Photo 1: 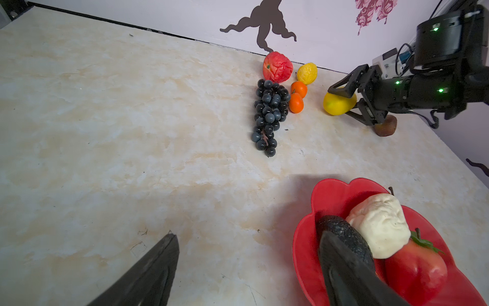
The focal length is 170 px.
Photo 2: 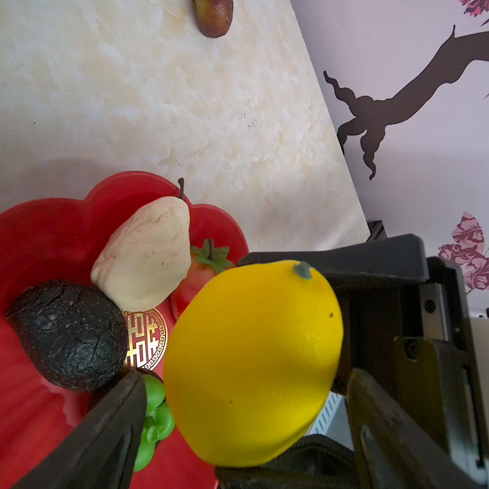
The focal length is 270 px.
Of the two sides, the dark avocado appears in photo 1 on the right.
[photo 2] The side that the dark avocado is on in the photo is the left.
